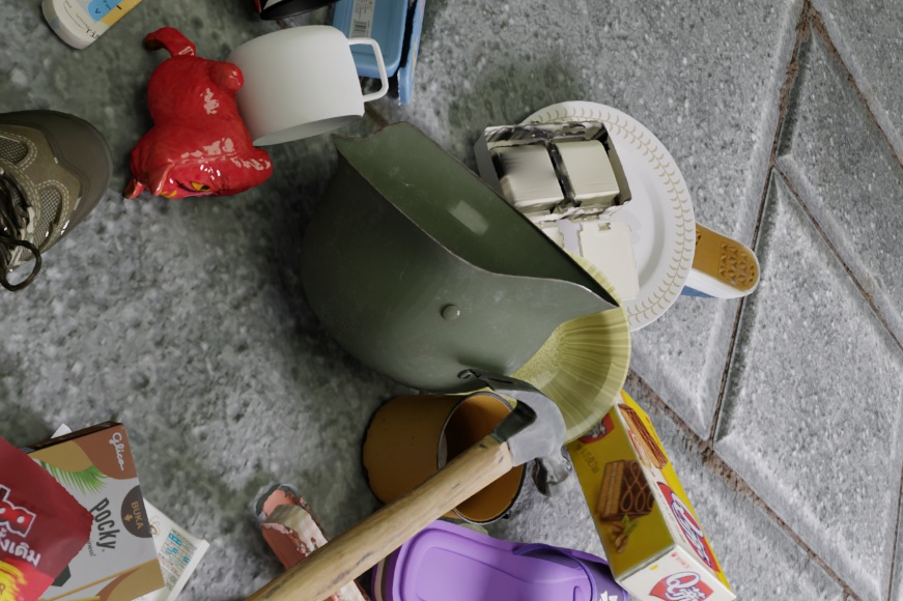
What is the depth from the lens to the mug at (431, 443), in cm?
76.9
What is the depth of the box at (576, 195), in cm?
91.1
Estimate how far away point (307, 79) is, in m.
0.671
